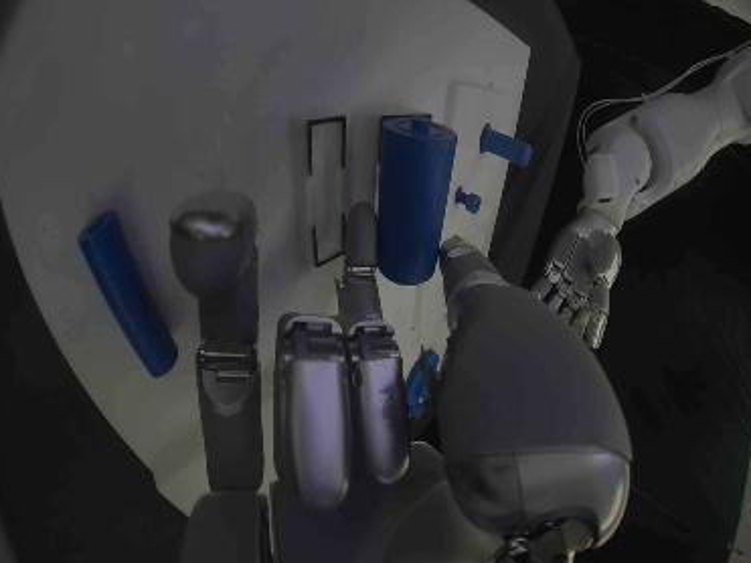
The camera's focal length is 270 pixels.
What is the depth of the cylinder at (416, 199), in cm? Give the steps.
Actual size ≈ 3.2 cm
Edge pixels: (376, 198), (447, 201)
Size in the image = √((447 − 376)² + (201 − 198)²) = 71 px
Depth = focal length × actual size ÷ size in the image = 270 × 3.2 ÷ 71 = 12.2 cm
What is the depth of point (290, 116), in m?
0.10
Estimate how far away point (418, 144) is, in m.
0.10
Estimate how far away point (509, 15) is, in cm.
19.1
